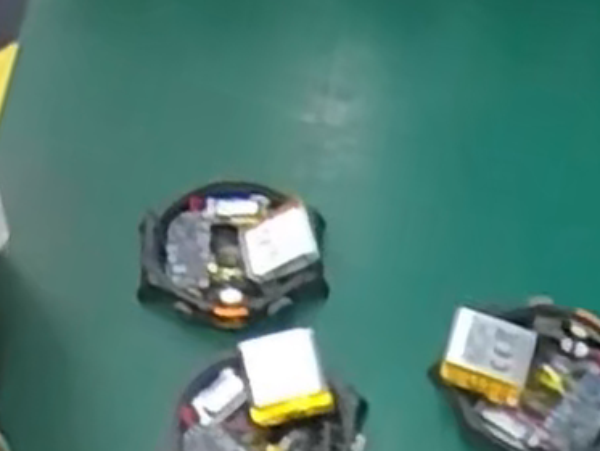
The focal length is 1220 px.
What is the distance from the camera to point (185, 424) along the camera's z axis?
0.32m

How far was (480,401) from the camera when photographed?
1.066ft

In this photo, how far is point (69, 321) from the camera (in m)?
0.35

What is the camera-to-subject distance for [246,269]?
361 mm

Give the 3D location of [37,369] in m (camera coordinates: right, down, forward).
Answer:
(-0.075, 0.041, 0.344)

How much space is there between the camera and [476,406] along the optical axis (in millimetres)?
325

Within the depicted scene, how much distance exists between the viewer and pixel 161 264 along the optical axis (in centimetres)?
35.5

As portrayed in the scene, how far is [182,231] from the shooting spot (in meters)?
0.36

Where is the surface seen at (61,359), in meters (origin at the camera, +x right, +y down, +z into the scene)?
(-0.068, 0.038, 0.344)

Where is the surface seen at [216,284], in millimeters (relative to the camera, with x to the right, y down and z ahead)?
(-24, 17, 350)

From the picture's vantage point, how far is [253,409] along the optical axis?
32.3 cm

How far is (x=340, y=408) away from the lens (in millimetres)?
320
